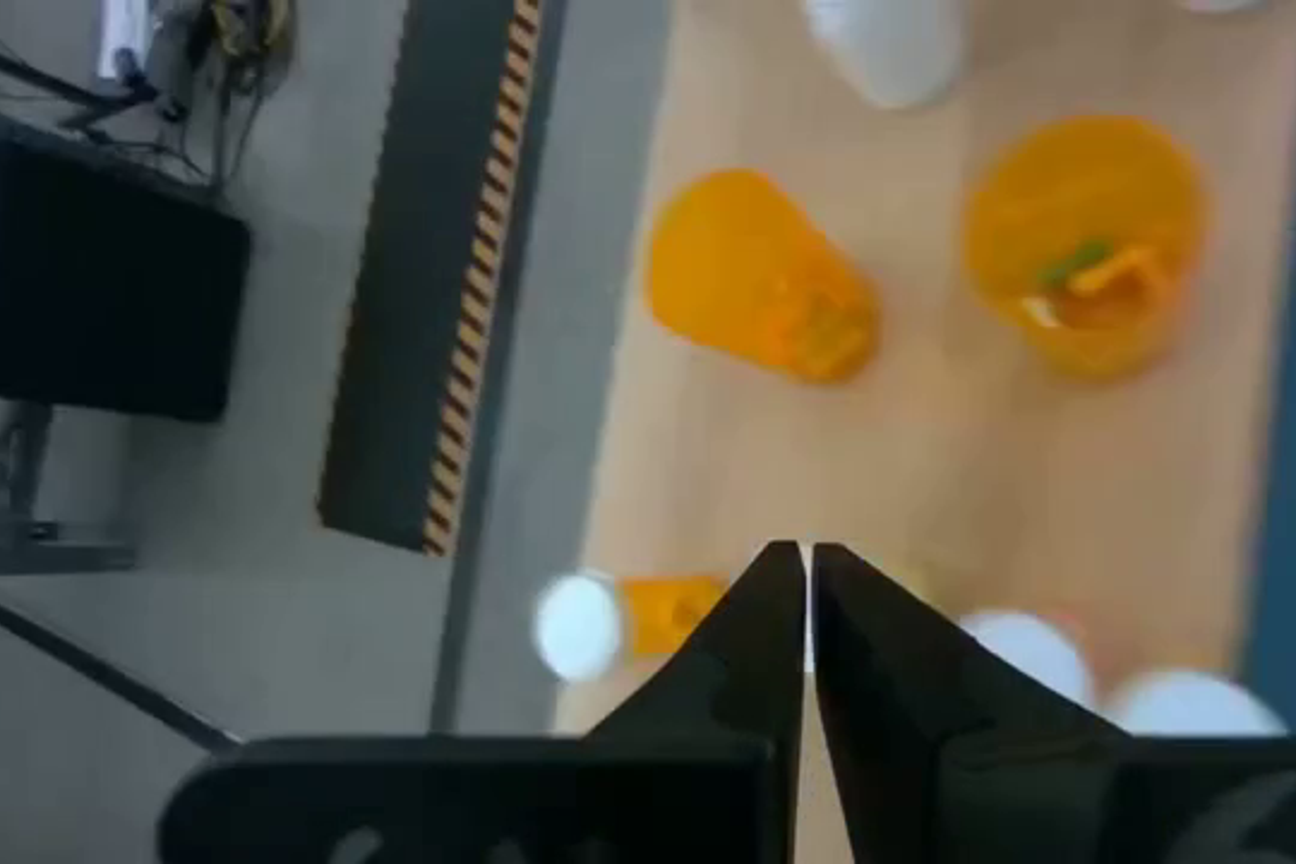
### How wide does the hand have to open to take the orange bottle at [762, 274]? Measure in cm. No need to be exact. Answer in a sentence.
The orange bottle at [762, 274] measures 4 cm across.

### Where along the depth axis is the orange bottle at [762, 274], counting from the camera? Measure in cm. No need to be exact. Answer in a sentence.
In this image, the depth of the orange bottle at [762, 274] is roughly 19 cm.

